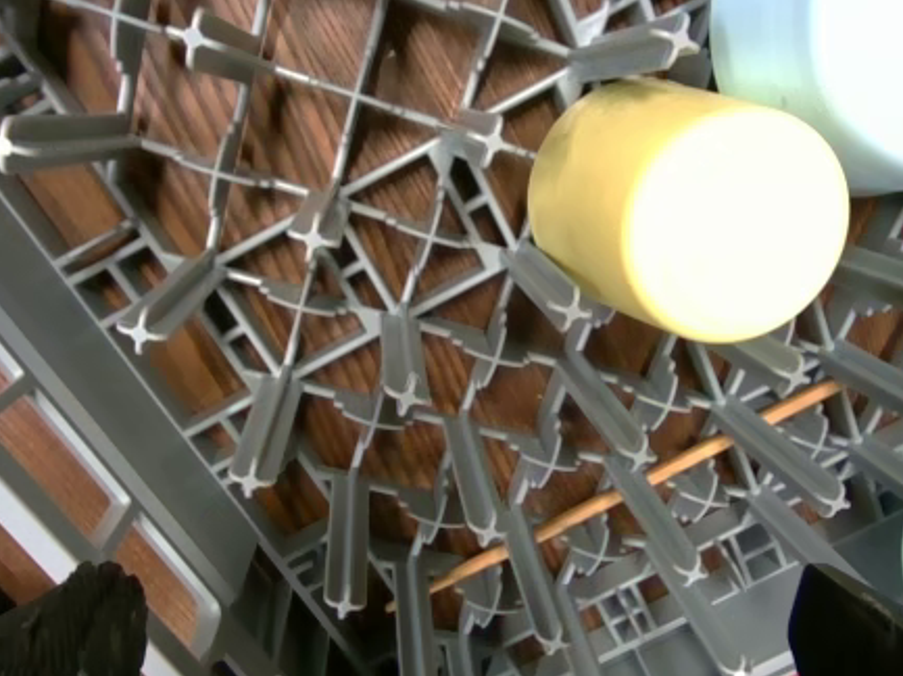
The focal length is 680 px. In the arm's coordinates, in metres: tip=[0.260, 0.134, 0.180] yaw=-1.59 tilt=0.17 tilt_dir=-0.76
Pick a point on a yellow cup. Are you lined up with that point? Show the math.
Yellow cup: at (687, 184)
Spot straight below the gripper: (412, 302)
Error right in the picture ≈ 0.060 m
Error up in the picture ≈ 0.051 m
Picture right, in the arm's axes = (cos(yaw), sin(yaw)) = (cos(-1.59), sin(-1.59)) = (-0.019, -1.000)
Picture up, in the arm's axes = (-sin(yaw), cos(yaw)) = (1.000, -0.019)
Move = error right × picture right + error up × picture up = 0.060 × (-0.019, -1.000) + 0.051 × (1.000, -0.019) = (0.050, -0.061) m
New position = tip + move = (0.260, 0.134) + (0.050, -0.061) = (0.310, 0.073) m
Length of the move = √(0.050² + (-0.061)²) = 0.079 m
Lined up (within 0.02 m)? 0.079 ≥ 0.02, so no
